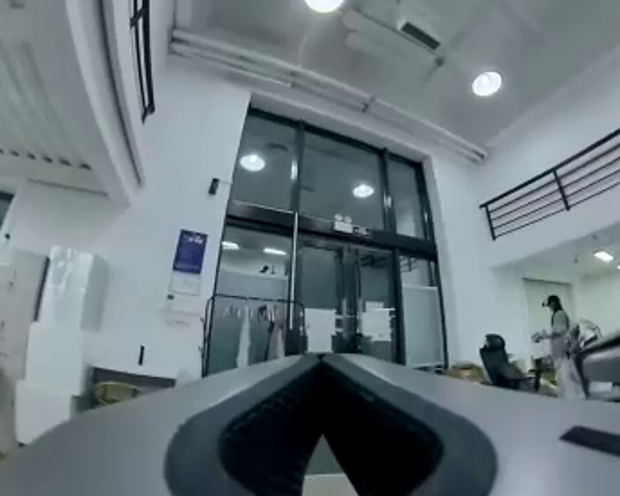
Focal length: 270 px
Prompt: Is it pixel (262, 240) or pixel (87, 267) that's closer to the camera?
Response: pixel (87, 267)

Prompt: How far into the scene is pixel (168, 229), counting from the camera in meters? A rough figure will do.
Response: 2.4

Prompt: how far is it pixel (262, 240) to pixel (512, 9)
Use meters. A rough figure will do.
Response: 4.4

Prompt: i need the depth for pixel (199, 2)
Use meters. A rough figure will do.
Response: 2.6

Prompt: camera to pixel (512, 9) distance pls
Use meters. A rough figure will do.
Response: 2.2

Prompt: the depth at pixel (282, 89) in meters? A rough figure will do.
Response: 3.5

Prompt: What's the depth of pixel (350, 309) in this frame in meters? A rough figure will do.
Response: 3.2

